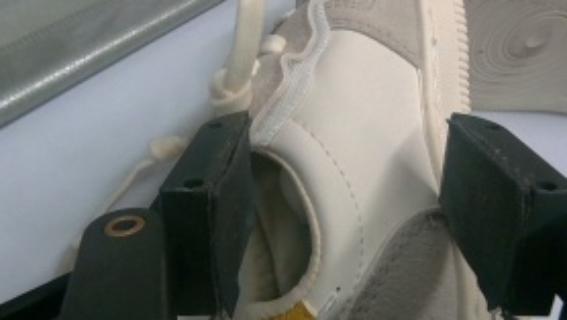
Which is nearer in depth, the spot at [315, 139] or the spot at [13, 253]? spot at [315, 139]
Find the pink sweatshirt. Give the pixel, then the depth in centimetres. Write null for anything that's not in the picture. null
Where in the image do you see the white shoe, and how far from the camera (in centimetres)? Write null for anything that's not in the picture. [366, 125], 12 centimeters
